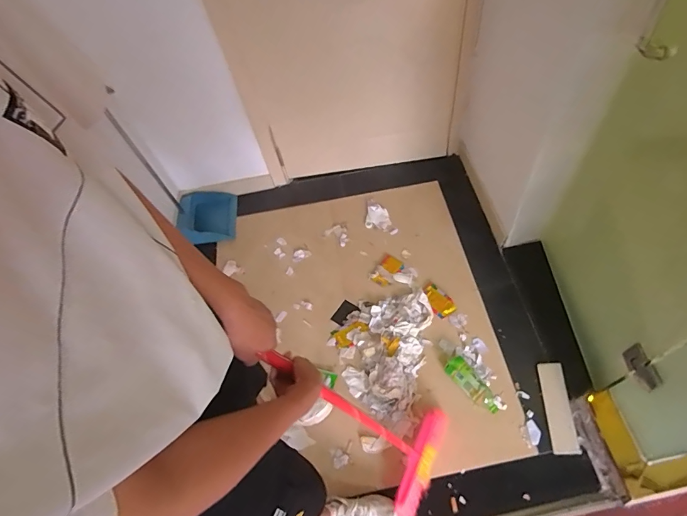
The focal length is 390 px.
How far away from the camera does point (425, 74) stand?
1.477 metres

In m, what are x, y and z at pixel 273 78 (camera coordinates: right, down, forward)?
(-0.272, -0.715, 1.591)

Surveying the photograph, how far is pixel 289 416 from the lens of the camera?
1.520 feet

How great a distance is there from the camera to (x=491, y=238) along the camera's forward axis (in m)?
1.487

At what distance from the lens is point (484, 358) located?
4.155 feet

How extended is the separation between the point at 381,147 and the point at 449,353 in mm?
910

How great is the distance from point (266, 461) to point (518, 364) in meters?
0.928

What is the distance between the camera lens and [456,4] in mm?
1255

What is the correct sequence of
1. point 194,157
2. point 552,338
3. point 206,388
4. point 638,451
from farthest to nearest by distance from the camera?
point 194,157 → point 552,338 → point 638,451 → point 206,388

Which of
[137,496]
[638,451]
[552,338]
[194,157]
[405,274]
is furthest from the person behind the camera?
[194,157]

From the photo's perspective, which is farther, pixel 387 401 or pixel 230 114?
pixel 230 114

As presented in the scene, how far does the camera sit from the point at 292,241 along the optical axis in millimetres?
1633

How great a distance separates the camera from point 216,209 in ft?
5.554

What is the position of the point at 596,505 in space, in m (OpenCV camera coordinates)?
(0.684, 0.669, 1.002)

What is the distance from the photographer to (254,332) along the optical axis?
501mm

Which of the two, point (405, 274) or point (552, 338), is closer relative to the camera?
point (552, 338)

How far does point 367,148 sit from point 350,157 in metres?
0.085

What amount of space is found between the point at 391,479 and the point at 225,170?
1.303m

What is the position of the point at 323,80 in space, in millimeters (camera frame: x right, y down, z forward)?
(-75, -705, 1567)

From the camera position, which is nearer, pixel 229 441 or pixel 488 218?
pixel 229 441

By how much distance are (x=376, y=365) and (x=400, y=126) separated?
0.972 metres

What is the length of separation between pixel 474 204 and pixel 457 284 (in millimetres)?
393

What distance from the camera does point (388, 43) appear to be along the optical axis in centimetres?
142.9
